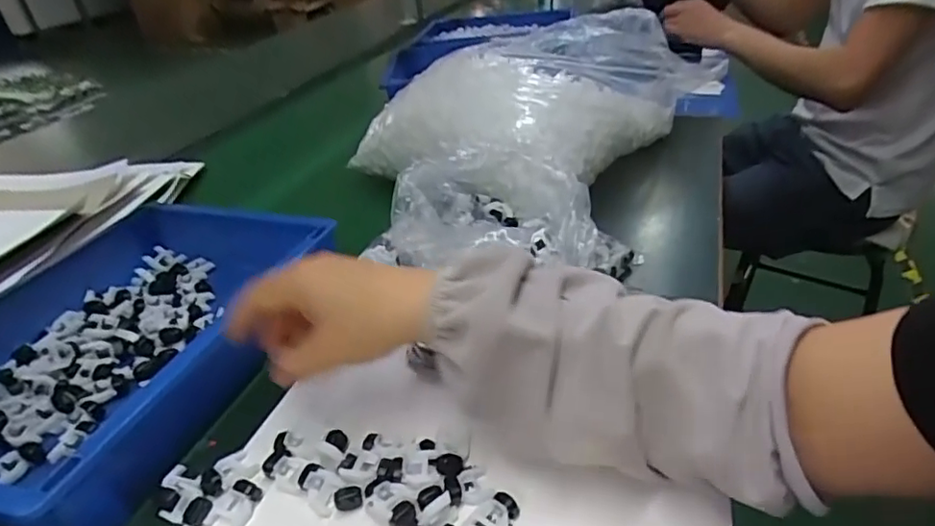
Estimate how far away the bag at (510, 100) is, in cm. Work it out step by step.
Endpoints: (349, 160), (728, 61)
Real span ≈ 48.7 cm
Span in pixels = √((728 - 349)² + (160 - 61)²) = 392 px
Focal length ≈ 590 px
Depth = focal length · real span / span in pixels = 590 · 48.7 / 392 = 73.3 cm
